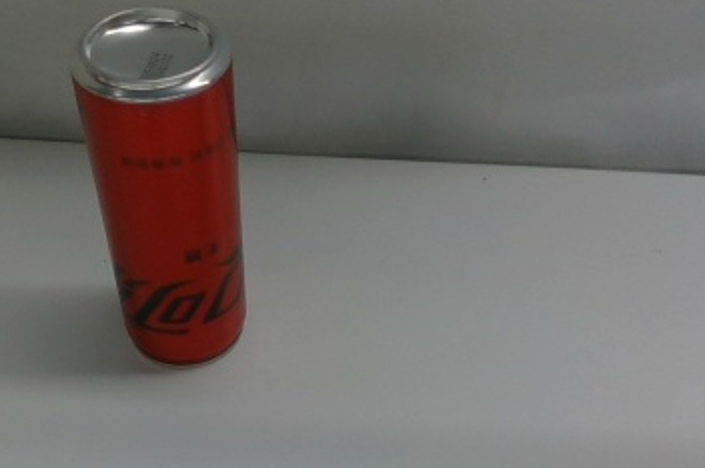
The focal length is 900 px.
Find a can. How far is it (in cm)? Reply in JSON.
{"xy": [155, 55], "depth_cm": 32.0}
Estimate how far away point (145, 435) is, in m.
0.392
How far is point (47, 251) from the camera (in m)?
0.475
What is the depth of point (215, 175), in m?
0.339
